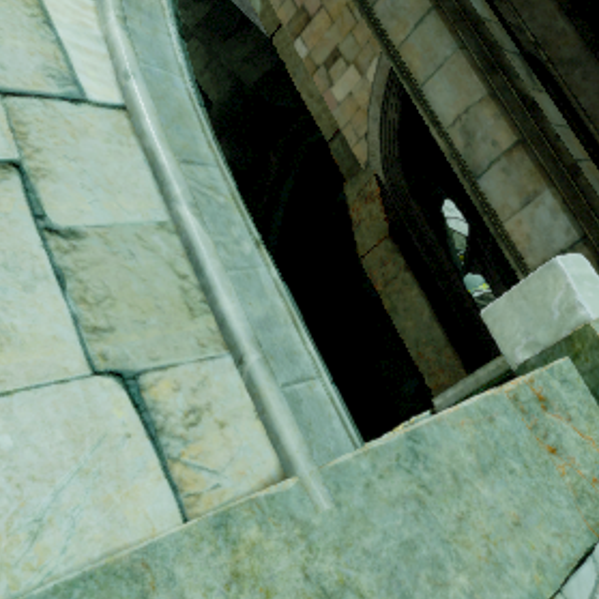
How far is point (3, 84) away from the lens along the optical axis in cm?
231

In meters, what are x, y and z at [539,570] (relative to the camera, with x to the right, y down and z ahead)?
(0.88, 0.98, 2.43)

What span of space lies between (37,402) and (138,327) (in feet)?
1.22

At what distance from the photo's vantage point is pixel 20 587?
1.61m

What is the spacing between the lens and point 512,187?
16.9ft

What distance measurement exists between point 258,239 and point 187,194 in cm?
31

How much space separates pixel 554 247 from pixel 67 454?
4.09 meters

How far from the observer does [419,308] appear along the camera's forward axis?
1040cm

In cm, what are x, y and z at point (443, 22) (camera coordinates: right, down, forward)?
(120, -228, 544)

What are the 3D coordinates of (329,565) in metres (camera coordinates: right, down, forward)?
(0.10, 0.75, 1.99)

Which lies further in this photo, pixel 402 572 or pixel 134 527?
pixel 402 572

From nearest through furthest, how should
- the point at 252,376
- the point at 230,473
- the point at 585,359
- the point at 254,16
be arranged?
the point at 230,473
the point at 252,376
the point at 585,359
the point at 254,16

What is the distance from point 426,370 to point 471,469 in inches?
317

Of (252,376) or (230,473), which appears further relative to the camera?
(252,376)

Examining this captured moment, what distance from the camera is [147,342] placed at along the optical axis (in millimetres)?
2104

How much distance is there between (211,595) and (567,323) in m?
2.46

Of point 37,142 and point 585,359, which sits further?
point 585,359

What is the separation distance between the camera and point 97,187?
2303mm

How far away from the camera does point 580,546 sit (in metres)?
2.63

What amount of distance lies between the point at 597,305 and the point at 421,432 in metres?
1.61

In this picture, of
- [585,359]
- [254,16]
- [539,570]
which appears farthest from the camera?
[254,16]

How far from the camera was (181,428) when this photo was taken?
202 centimetres

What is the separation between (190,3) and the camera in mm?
18049
